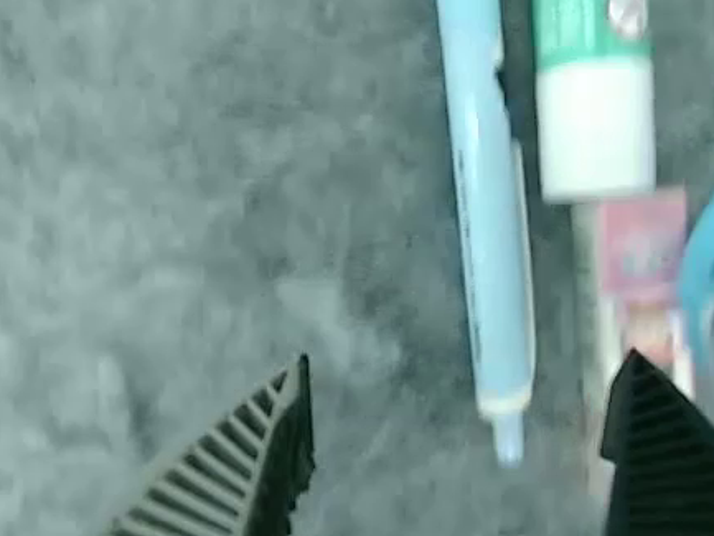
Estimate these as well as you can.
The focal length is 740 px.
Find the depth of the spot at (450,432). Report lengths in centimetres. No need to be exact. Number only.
14

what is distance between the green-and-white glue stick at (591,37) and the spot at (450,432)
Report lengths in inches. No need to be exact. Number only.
3

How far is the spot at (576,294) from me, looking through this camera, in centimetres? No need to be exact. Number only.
14

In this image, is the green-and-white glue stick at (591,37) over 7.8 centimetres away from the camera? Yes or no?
Yes

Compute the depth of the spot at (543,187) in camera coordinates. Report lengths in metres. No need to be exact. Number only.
0.14

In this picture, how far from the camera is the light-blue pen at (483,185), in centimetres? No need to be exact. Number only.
13

